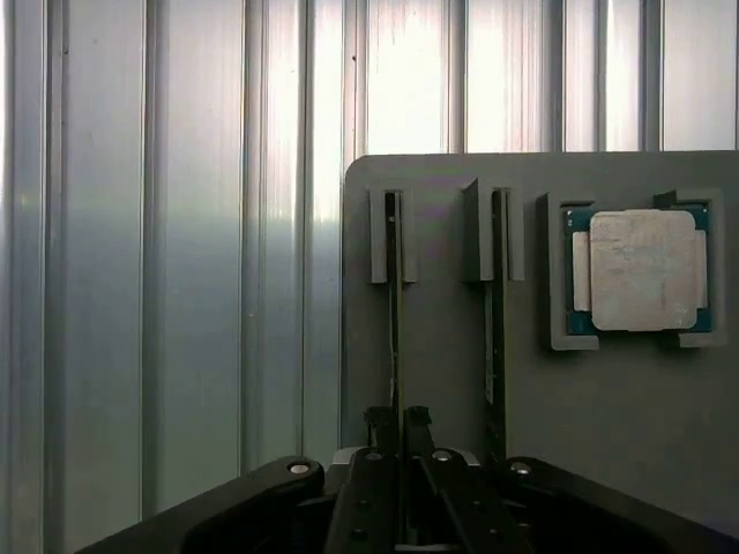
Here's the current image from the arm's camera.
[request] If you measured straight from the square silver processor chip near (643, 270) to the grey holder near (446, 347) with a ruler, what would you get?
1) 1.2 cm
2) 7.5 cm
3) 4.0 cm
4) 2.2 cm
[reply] 2) 7.5 cm
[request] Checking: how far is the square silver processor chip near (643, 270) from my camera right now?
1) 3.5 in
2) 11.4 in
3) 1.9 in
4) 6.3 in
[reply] 4) 6.3 in
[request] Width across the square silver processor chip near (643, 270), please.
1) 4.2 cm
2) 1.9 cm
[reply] 1) 4.2 cm
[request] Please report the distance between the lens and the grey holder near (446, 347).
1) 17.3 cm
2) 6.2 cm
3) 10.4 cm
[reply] 1) 17.3 cm
